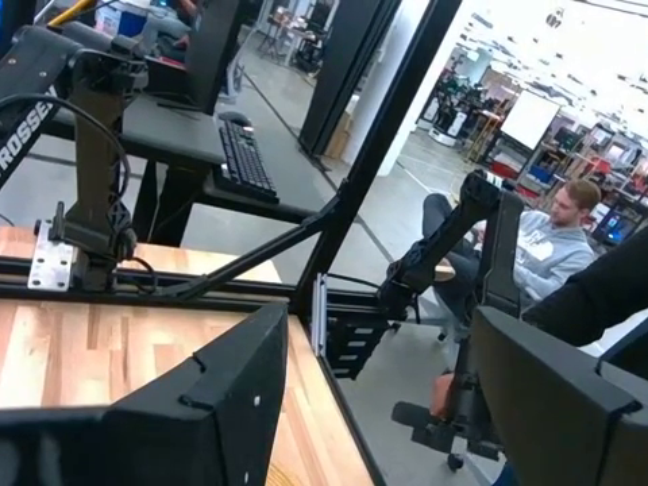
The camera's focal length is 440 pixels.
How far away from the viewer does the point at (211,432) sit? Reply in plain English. 59 millimetres or so.
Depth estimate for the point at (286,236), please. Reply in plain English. Roughly 755 millimetres.
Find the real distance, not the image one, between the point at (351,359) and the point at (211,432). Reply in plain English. 962 millimetres
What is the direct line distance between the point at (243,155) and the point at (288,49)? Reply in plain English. Around 4578 millimetres.
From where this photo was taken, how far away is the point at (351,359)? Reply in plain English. Maybe 988 millimetres.
